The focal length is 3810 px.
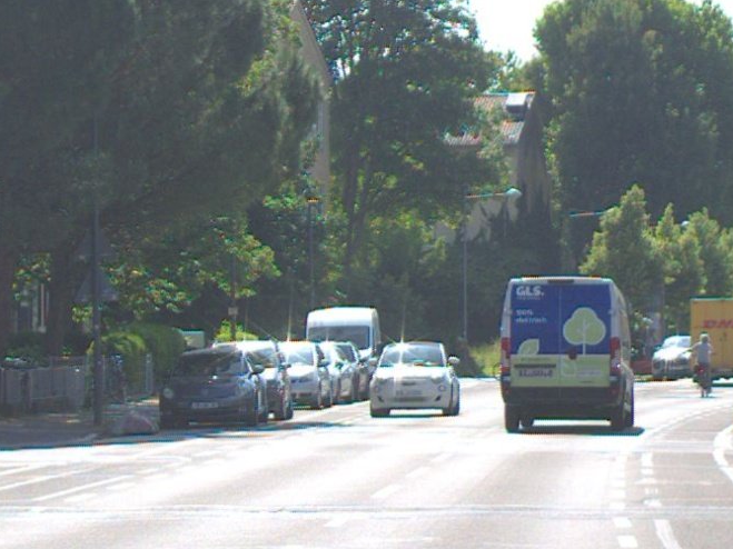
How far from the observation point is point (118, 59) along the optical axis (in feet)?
217

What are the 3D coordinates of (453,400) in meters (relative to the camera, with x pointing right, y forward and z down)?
(1.78, 78.04, 2.57)

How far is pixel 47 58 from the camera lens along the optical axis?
66.4 m

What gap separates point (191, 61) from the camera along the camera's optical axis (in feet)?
231

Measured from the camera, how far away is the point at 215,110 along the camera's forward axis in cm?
7237

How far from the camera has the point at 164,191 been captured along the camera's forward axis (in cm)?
6701

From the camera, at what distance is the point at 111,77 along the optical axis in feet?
218

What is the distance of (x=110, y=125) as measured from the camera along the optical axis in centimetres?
6604

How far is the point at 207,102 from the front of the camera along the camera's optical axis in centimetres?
7222

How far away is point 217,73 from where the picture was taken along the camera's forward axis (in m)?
70.7
